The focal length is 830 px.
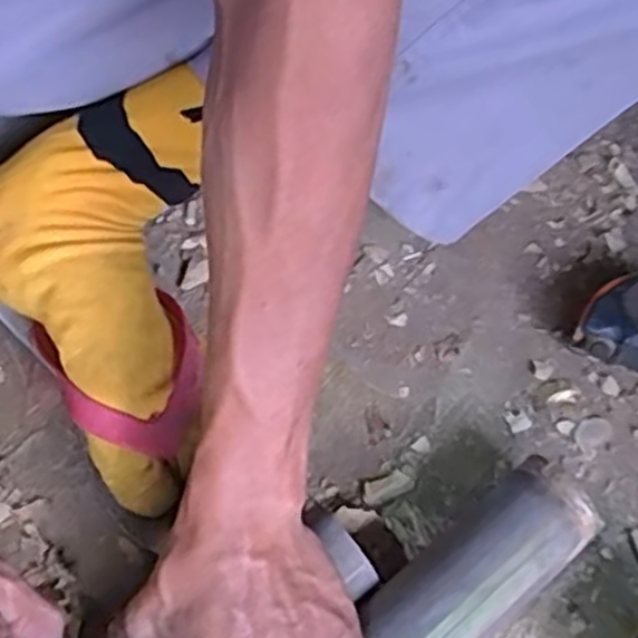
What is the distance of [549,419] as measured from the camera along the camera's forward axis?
1.521 feet

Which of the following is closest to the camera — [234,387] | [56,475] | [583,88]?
[234,387]

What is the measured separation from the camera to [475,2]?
0.37 meters

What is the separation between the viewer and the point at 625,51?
37.4cm

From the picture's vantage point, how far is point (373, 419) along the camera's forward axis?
470 millimetres

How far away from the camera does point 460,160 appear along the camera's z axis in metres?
0.42

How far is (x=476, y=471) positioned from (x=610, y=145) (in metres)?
0.25

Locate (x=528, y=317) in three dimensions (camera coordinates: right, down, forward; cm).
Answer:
(12.6, -0.1, 49.6)

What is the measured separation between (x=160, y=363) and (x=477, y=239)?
218 millimetres

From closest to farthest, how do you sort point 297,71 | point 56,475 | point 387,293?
1. point 297,71
2. point 56,475
3. point 387,293

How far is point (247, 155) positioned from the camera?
0.937 ft

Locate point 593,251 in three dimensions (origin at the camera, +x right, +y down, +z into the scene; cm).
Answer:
(17.2, -4.2, 51.5)

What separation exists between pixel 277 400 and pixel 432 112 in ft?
0.56

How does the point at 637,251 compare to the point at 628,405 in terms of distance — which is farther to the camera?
the point at 637,251

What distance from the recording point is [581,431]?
458 mm

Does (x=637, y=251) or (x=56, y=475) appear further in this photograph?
(x=637, y=251)

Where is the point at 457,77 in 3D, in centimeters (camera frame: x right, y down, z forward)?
(6.6, -11.4, 39.5)

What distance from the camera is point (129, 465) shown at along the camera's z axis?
0.41m

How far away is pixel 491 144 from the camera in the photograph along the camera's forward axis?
41.5 centimetres

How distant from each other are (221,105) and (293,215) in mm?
44

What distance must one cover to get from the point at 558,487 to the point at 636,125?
11.20 inches

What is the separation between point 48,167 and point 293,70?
20.1 centimetres

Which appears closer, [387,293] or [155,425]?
[155,425]
